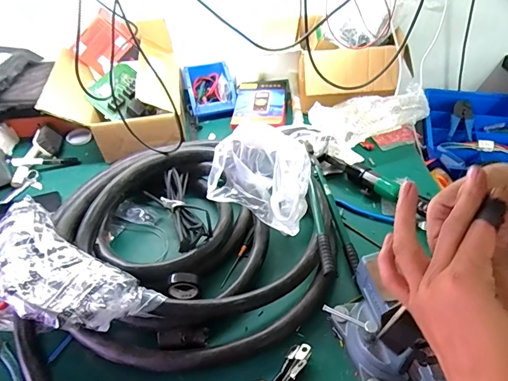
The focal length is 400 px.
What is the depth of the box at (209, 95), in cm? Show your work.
Edge pixels: (207, 63), (216, 118)
Actual size ≈ 15.8 cm
Size in pixels = √((216 - 207)² + (118 - 63)²) = 56 px
Depth = focal length · actual size / size in pixels = 400 · 15.8 / 56 = 112.9 cm
